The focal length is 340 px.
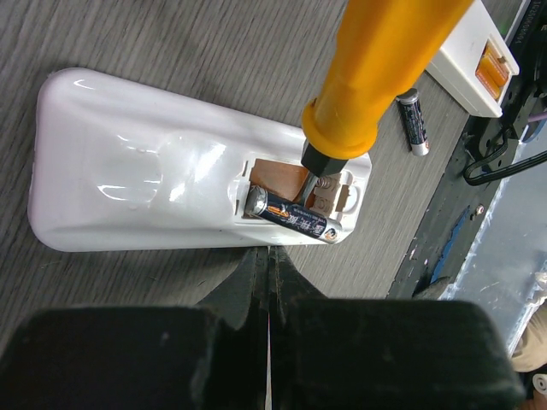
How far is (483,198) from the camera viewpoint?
0.300 meters

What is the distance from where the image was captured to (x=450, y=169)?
0.249 m

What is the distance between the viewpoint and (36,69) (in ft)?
0.283

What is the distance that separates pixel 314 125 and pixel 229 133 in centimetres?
4.1

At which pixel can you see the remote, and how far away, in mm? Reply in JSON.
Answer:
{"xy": [138, 161], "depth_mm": 94}

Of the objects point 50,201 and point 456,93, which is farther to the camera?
point 456,93

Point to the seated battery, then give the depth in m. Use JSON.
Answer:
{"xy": [296, 217], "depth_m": 0.123}

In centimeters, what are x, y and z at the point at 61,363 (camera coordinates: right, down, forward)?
(-2.0, 1.4, 3.0)

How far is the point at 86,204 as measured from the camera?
0.292 ft

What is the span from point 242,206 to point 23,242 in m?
0.066

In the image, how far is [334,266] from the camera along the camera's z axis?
0.194m

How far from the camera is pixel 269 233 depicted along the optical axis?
131mm

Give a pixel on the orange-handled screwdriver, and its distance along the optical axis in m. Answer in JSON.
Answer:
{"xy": [377, 77], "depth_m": 0.059}

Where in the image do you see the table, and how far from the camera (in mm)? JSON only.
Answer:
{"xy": [171, 43], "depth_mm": 105}

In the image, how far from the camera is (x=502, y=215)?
35.3 cm

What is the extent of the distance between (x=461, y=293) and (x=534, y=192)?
0.177 meters

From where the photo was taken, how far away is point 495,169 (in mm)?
278

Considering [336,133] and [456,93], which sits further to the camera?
[456,93]

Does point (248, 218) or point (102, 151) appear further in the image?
point (248, 218)

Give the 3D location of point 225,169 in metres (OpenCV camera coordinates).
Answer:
(-0.016, -0.012, 0.111)

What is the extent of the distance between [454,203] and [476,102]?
86 millimetres
